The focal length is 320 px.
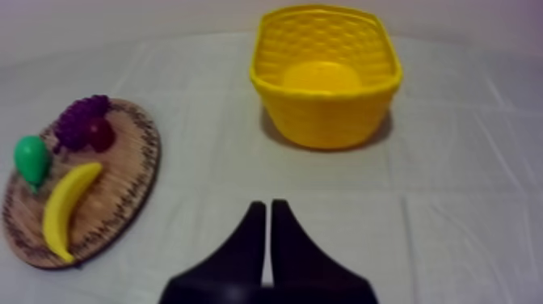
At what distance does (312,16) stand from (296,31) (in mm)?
36

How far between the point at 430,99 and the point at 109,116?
1.725 feet

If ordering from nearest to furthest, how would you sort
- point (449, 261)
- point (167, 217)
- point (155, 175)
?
1. point (449, 261)
2. point (167, 217)
3. point (155, 175)

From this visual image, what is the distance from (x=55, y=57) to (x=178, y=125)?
533 mm

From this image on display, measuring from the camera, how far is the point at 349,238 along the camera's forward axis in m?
0.327

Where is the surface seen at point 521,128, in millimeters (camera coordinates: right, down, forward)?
(406, -42, 413)

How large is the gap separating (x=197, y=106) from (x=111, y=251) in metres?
0.252

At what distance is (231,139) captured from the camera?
42.6 centimetres

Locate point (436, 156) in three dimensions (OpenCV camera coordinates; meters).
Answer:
(0.212, 0.004, 0.389)

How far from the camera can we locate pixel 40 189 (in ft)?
1.263

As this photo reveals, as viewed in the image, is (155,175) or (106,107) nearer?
(155,175)

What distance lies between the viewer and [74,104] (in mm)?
425

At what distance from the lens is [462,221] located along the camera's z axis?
1.067 ft

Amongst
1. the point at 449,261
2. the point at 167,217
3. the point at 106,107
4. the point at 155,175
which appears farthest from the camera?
the point at 106,107

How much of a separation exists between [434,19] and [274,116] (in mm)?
440

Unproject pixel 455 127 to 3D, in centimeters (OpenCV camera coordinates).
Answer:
(26.4, -3.9, 42.1)

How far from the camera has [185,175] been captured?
39.2 cm

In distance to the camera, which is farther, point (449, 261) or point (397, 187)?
point (397, 187)

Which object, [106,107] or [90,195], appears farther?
[106,107]

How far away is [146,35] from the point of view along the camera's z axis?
63.0cm

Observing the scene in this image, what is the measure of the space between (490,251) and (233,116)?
0.390 meters

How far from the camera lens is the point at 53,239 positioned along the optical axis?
0.298m

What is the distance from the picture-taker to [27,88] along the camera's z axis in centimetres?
57.6
